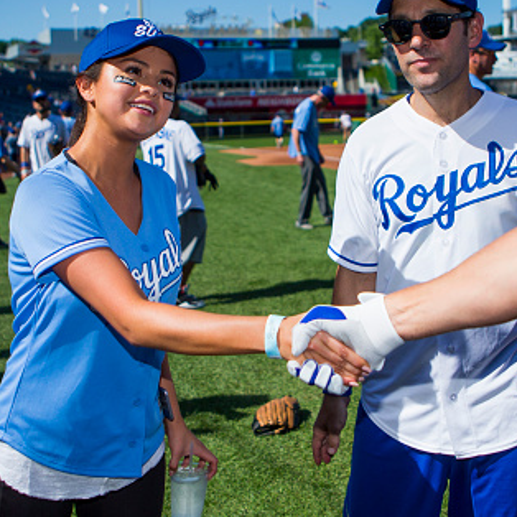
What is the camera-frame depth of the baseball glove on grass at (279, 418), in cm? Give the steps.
Opposite edges: (253, 421), (300, 421)
Actual size across the line of sight ≈ 34.2 cm
Size in the image = 300 - 253 = 47 px
Focal length ≈ 720 px
Depth = focal length * actual size / size in the image = 720 * 34.2 / 47 = 523.9 cm
